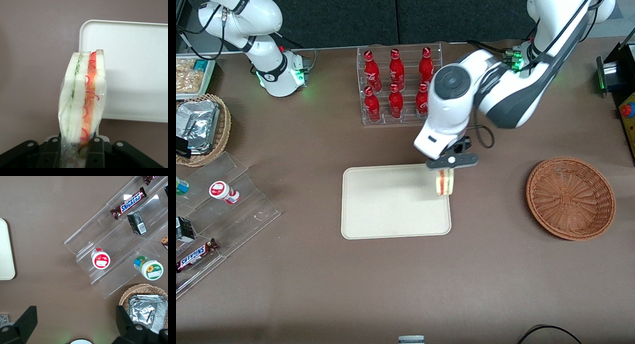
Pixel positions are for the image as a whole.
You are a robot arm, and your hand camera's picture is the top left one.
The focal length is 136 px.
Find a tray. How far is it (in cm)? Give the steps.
Position in the image: (145, 70)
Opposite edges: (137, 120), (143, 22)
Span in pixels = √((143 - 137)² + (120 - 22)²) = 98 px
True span ≈ 27.1 cm
Distance = focal length · true span / span in pixels = 136 · 27.1 / 98 = 37.6 cm
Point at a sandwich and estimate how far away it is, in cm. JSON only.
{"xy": [82, 101], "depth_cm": 14.8}
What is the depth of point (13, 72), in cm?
39.0
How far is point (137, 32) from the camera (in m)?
0.356
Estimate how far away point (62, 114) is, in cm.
14.0
